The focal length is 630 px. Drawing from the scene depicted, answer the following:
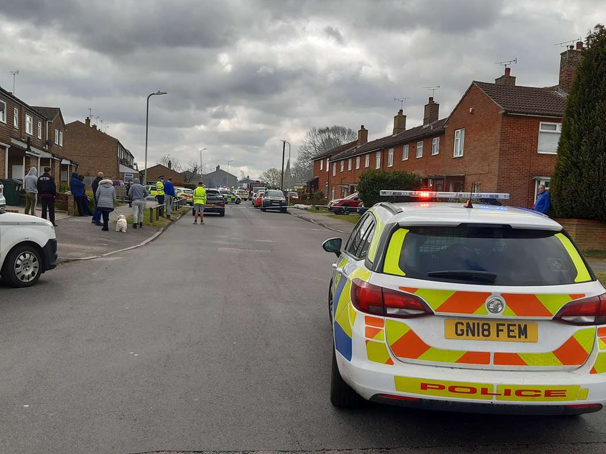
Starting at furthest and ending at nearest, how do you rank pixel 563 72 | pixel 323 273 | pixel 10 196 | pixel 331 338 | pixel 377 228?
pixel 563 72 → pixel 10 196 → pixel 323 273 → pixel 331 338 → pixel 377 228

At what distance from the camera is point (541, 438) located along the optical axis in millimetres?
4306

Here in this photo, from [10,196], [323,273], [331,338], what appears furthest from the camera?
[10,196]

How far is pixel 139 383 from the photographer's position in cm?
519

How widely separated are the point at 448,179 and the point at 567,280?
104ft

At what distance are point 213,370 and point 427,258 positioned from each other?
2.43 meters

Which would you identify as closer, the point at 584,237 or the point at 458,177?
the point at 584,237

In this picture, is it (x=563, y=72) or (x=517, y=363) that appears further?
(x=563, y=72)

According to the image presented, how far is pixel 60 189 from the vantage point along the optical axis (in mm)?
34746

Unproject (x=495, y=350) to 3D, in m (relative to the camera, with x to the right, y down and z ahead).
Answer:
(1.17, 0.76, 3.82)

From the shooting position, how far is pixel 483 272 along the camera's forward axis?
157 inches

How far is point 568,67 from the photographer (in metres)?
31.9

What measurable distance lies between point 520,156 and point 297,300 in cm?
2257

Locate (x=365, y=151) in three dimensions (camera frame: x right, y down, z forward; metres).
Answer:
(5.14, -6.20, 52.41)

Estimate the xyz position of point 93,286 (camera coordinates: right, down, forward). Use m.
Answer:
(-3.29, 0.94, 9.99)

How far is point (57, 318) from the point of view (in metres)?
7.55

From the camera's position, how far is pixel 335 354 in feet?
15.1

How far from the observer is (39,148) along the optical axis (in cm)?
4468

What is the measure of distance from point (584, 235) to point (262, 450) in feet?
52.3

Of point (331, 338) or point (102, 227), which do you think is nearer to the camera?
point (331, 338)

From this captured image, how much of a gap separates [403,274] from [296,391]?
1620 mm

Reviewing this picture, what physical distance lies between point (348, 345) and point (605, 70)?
654 inches

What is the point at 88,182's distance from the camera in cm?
5297
